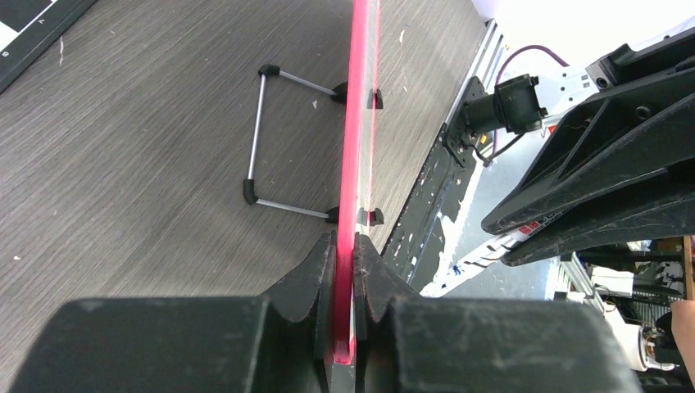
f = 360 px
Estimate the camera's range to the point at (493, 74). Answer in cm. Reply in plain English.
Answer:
75.9cm.
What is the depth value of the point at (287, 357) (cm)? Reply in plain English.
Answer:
I'd say 4.4cm.
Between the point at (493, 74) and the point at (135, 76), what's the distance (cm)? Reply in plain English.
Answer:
Close to 69.5cm.
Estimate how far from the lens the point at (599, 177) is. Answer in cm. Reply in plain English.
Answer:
Roughly 13.6cm from the viewpoint.
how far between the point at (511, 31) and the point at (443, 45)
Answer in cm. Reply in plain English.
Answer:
About 27.4cm apart.
